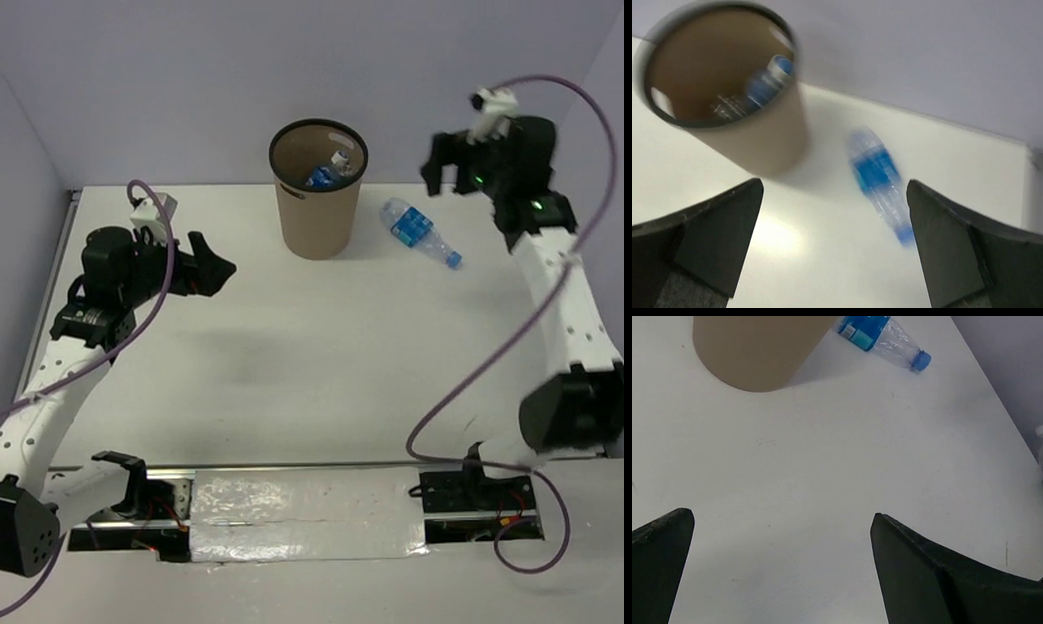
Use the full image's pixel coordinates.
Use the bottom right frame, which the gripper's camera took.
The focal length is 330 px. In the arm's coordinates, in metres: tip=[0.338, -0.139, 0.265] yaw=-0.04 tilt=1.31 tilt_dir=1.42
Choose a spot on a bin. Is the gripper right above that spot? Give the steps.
Bin: at (764, 327)
Where the gripper would land: (702, 580)
Offset right in the image ≈ 0.016 m
Offset up in the image ≈ 0.241 m
Image right, in the arm's axes = (cos(yaw), sin(yaw)) = (cos(-0.04), sin(-0.04)) = (0.999, -0.040)
Image up, in the arm's axes = (-sin(yaw), cos(yaw)) = (0.040, 0.999)
Move = offset right * image right + offset up * image up = 0.016 * (0.999, -0.040) + 0.241 * (0.040, 0.999) = (0.026, 0.240) m
Target = tip + move = (0.338, -0.139) + (0.026, 0.240) = (0.364, 0.101) m
Distance to move = sqrt(0.026^2 + 0.240^2) = 0.241 m
Lined up (within 0.02 m)? 0.241 >= 0.02, so no
